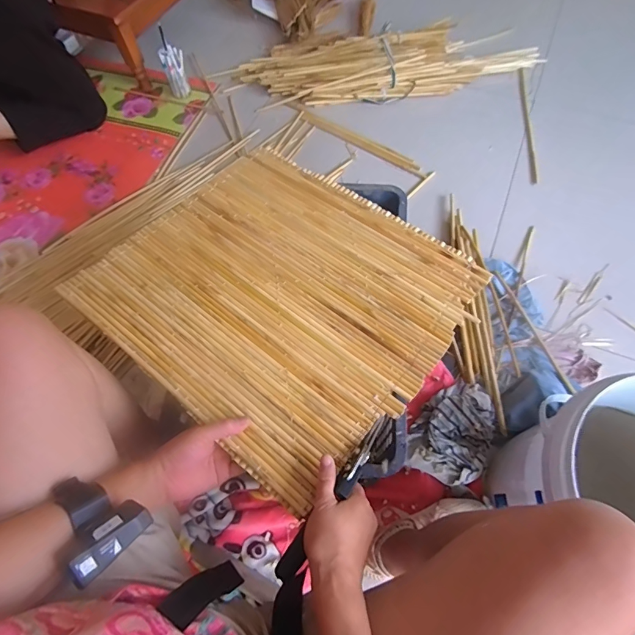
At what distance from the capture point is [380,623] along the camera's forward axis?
1.195ft

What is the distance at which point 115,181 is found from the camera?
3.771 feet

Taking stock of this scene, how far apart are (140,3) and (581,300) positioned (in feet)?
4.85

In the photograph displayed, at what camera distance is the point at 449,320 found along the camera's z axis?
559mm

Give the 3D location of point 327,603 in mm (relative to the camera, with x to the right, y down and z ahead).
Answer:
(9, 251, 347)

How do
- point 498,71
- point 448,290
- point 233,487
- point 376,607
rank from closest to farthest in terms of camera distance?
point 376,607 < point 448,290 < point 233,487 < point 498,71

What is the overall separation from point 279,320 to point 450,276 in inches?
10.44

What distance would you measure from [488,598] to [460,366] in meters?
0.55

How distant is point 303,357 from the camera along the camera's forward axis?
1.752 feet

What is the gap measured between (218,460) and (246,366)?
0.12 metres

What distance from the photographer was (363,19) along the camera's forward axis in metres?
1.47

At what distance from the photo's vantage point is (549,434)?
50.8 centimetres

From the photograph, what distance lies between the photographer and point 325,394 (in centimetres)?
50.6

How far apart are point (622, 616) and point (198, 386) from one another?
17.93 inches

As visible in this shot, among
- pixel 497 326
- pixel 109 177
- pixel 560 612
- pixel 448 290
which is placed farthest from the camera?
pixel 109 177

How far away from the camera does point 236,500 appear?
0.74 m

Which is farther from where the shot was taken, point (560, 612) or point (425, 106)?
point (425, 106)

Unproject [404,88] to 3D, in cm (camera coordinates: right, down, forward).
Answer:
(27.8, -73.2, 126.0)

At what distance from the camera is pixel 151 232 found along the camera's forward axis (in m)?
0.64

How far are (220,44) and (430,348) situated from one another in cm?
172.2

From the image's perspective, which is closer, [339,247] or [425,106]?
[339,247]

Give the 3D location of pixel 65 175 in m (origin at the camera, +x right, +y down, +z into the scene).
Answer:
(-0.761, -0.429, 1.192)

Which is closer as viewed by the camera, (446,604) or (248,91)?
(446,604)
